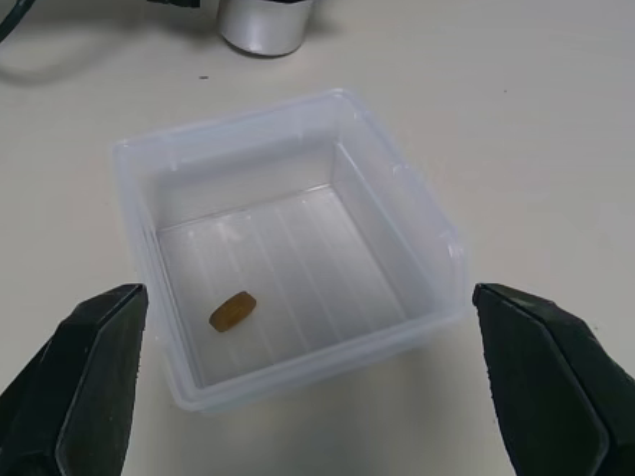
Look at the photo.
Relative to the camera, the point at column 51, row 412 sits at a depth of 0.080 m.
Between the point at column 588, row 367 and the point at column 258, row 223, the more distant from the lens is the point at column 258, row 223.
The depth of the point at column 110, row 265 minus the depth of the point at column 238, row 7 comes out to -0.090 m.
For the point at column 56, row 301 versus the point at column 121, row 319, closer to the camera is the point at column 121, row 319.
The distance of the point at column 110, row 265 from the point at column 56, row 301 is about 0.026 m.
